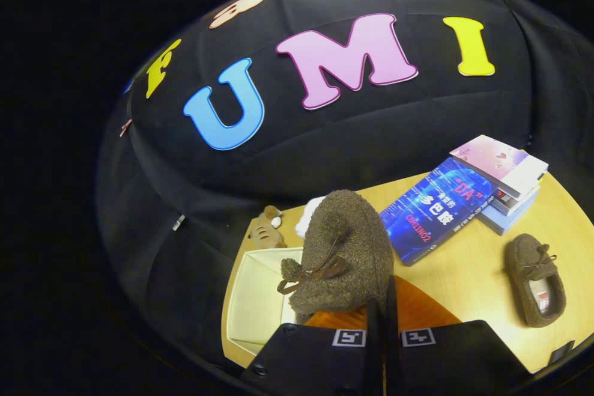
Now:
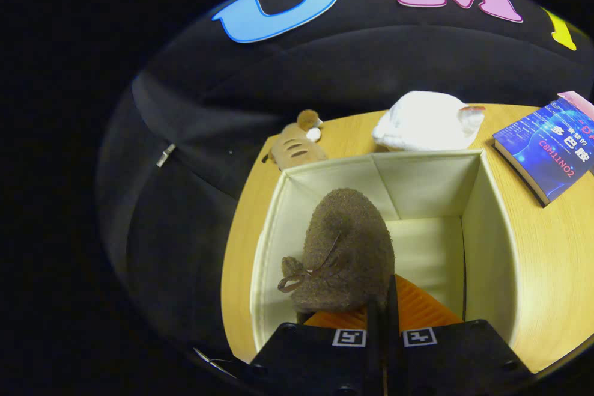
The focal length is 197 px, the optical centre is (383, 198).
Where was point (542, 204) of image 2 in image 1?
[406, 265]
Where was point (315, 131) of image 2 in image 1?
[277, 219]
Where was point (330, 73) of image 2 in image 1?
[280, 175]
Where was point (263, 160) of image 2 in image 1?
[249, 237]
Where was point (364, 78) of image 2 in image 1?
[303, 177]
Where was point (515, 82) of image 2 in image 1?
[425, 151]
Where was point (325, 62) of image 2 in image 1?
[275, 167]
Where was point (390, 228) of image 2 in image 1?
hidden
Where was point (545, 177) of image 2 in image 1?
[404, 246]
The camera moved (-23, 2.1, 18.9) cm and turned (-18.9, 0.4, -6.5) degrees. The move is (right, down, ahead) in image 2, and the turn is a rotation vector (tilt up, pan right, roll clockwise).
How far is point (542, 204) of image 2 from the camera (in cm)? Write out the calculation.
Same point in image 1: (406, 265)
Lens distortion: too large to triangulate
Estimated depth ≈ 26.0 cm
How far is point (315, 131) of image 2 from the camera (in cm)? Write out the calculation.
Same point in image 1: (277, 219)
Lens distortion: too large to triangulate
Estimated depth ≈ 46.5 cm
